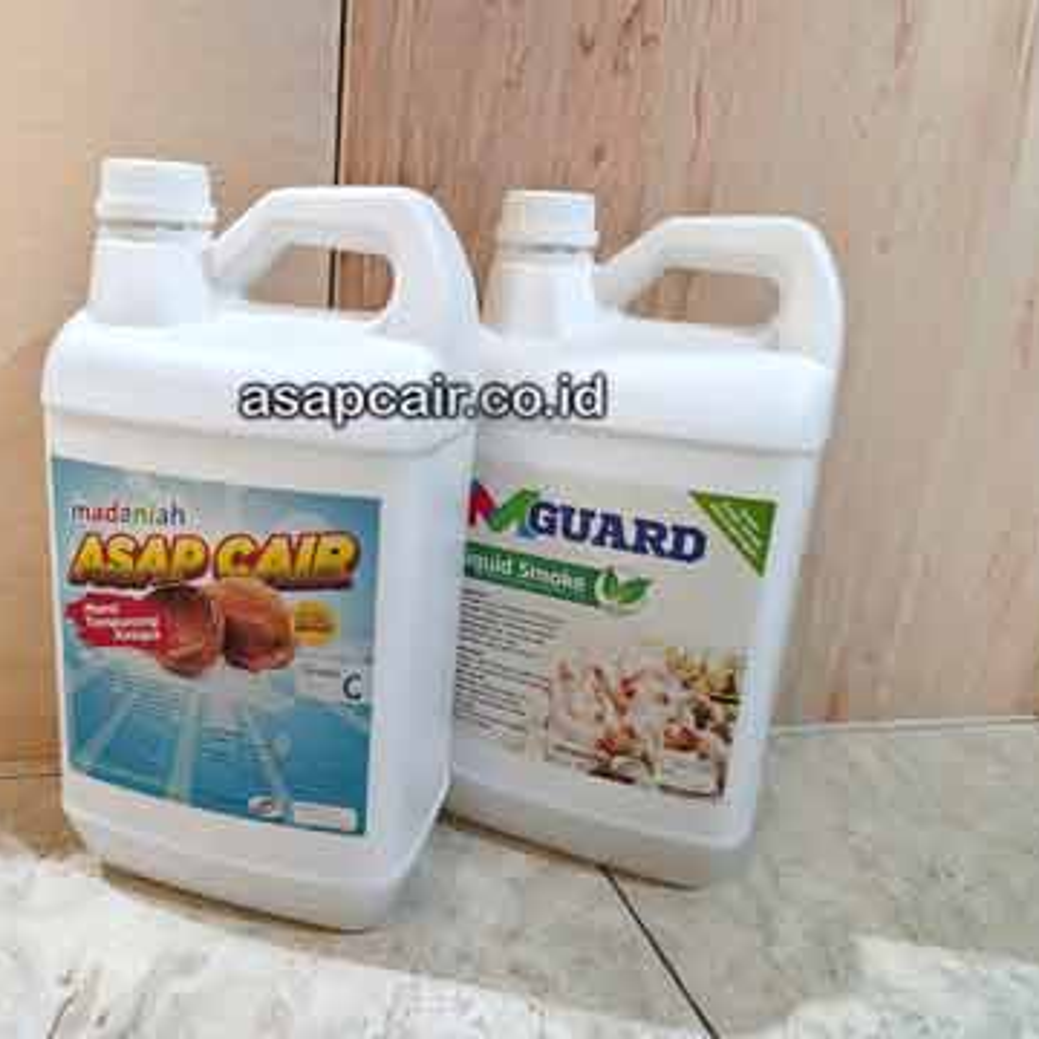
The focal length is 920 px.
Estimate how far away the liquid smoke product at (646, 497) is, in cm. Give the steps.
Edge pixels: (678, 217), (596, 863)
Actual size ≈ 34.2 cm
Apparent size = sqrt((678 - 596)^2 + (863 - 217)^2) = 651 px
Distance from the camera = focal length * actual size / apparent size = 920 * 34.2 / 651 = 48.3 cm
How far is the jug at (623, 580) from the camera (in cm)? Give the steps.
Edge pixels: (687, 216), (610, 868)
Actual size ≈ 34.5 cm
Apparent size = sqrt((687 - 610)^2 + (868 - 216)^2) = 657 px
Distance from the camera = focal length * actual size / apparent size = 920 * 34.5 / 657 = 48.3 cm
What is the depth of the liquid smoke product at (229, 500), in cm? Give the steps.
Edge pixels: (282, 187), (233, 905)
Actual size ≈ 34.3 cm
Apparent size = sqrt((282 - 233)^2 + (905 - 187)^2) = 720 px
Distance from the camera = focal length * actual size / apparent size = 920 * 34.3 / 720 = 43.8 cm
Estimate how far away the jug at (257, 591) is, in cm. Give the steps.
Edge pixels: (291, 186), (233, 906)
Actual size ≈ 34.4 cm
Apparent size = sqrt((291 - 233)^2 + (906 - 186)^2) = 722 px
Distance from the camera = focal length * actual size / apparent size = 920 * 34.4 / 722 = 43.8 cm
